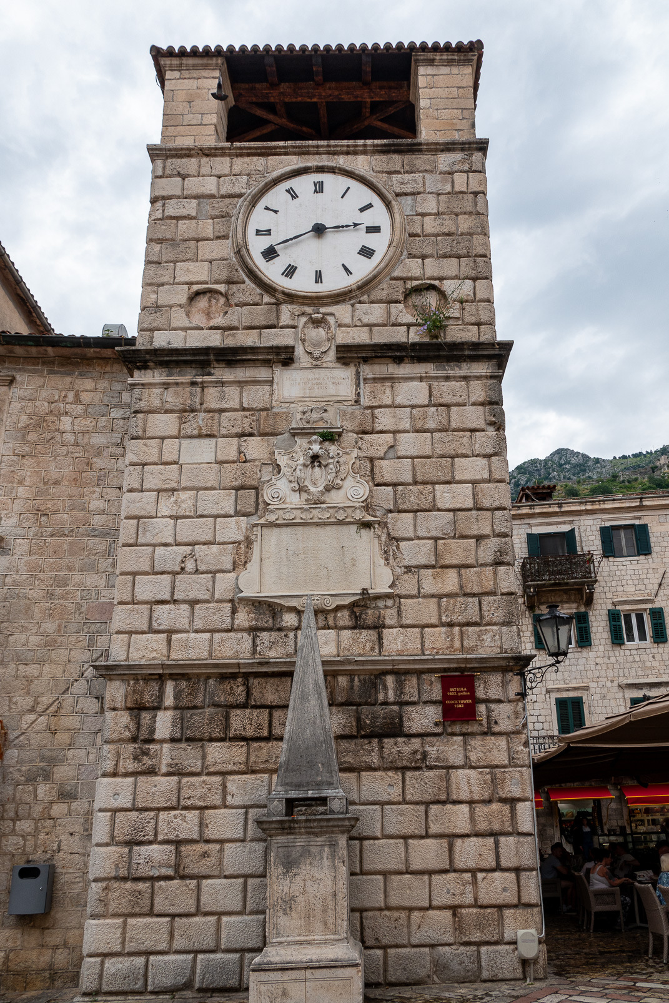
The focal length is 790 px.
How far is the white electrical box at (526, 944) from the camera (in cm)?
642.2
